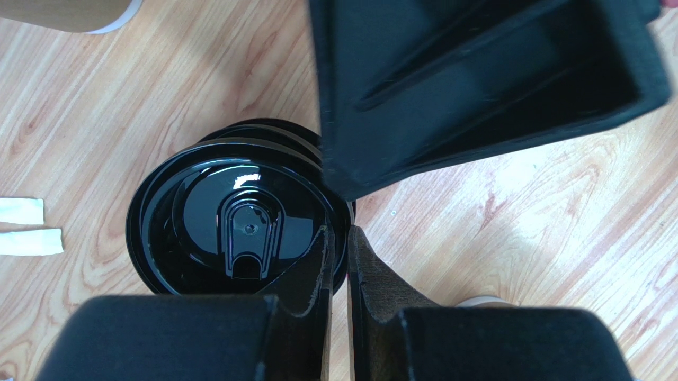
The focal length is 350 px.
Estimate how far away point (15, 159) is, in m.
0.188
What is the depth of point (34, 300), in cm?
20.3
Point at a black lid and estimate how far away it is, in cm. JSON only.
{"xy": [234, 204], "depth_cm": 14.6}
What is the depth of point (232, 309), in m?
0.033
